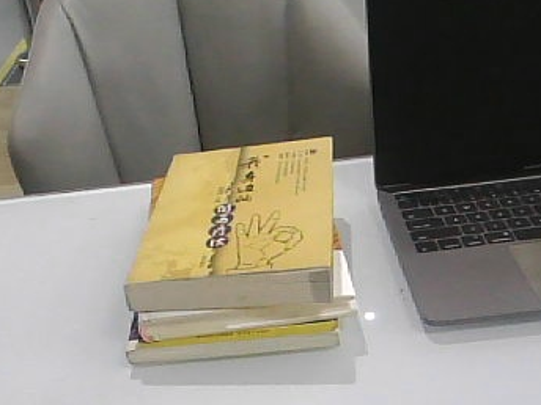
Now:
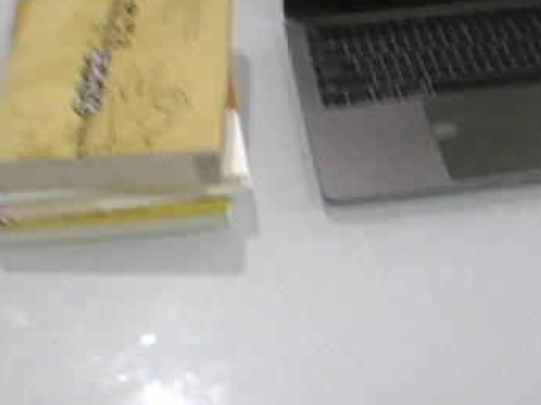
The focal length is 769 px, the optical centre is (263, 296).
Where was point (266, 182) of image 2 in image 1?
[371, 313]
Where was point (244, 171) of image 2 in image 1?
[352, 294]
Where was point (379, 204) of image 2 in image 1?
[475, 327]
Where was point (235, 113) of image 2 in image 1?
[341, 253]
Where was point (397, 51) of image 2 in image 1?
[478, 209]
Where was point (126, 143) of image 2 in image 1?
[251, 265]
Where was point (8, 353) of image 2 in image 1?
out of view
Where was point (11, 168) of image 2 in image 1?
[153, 290]
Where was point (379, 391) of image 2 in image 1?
out of view
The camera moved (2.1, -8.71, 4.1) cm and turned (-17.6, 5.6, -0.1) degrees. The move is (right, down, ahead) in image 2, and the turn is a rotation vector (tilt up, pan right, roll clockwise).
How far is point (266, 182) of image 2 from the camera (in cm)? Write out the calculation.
In image 1: (371, 313)
Lens distortion: small
Without the rotation = (371, 313) rotated by (17.6, -5.6, 0.1) degrees = (298, 72)
Shift in y = 72 - 182 = -110 px
Pixels from centre = 72 - 296 = -224 px
Depth = (focal length × move down - pixels from centre × move ahead) / shift = (769 × (-8.71) - (-224) × 4.1) / (-110) = (-6697.99 - (-918.4)) / (-110) = -5779.59 / (-110) = 52.5 cm
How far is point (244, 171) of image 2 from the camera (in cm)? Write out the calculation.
In image 1: (352, 294)
Lens distortion: small
Without the rotation = (352, 294) rotated by (17.6, -5.6, 0.1) degrees = (279, 51)
Shift in y = 51 - 171 = -120 px
Pixels from centre = 51 - 296 = -245 px
Depth = (focal length × move down - pixels from centre × move ahead) / shift = (769 × (-8.71) - (-245) × 4.1) / (-120) = (-6697.99 - (-1004.5)) / (-120) = -5693.49 / (-120) = 47.4 cm
